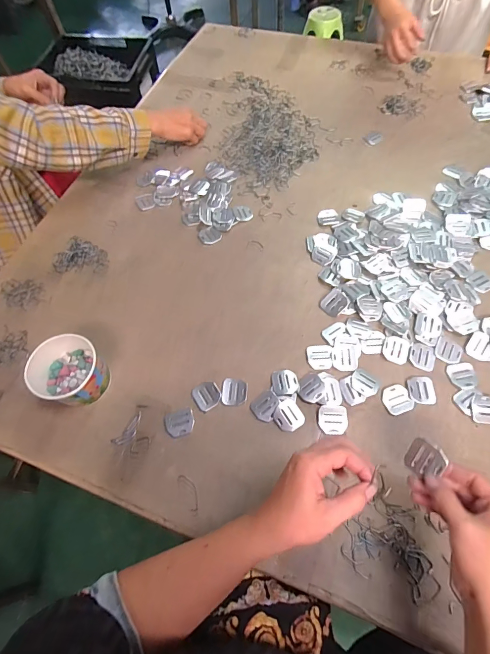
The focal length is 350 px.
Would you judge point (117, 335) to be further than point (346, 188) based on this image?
No

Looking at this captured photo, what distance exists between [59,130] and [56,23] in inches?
40.64

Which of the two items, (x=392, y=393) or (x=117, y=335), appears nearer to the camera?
(x=392, y=393)

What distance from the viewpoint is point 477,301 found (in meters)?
0.558

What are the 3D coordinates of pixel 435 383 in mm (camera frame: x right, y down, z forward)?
(277, 82, 503)

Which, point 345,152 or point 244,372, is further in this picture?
point 345,152

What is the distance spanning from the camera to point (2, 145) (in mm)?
564

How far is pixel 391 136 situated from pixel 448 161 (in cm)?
13.4

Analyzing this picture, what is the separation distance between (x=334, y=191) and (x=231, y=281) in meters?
0.296

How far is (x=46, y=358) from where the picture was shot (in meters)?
0.497

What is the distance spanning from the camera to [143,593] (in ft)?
1.053

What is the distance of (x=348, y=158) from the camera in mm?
745

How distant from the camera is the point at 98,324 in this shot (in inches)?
22.59

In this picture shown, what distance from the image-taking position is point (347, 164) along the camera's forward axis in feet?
2.415

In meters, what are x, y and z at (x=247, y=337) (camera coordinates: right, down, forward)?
(0.004, 0.017, 0.551)

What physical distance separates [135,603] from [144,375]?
285mm

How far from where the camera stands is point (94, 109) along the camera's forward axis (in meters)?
0.634

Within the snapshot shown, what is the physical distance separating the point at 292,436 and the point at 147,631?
260 mm

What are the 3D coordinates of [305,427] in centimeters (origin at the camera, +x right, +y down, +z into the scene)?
(8.4, 14.1, 48.5)

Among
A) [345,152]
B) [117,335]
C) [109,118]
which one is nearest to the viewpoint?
[117,335]

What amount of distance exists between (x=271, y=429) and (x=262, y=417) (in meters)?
0.021

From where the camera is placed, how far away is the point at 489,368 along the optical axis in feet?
1.676

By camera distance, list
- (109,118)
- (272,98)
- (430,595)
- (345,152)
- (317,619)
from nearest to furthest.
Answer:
(430,595) < (317,619) < (109,118) < (345,152) < (272,98)
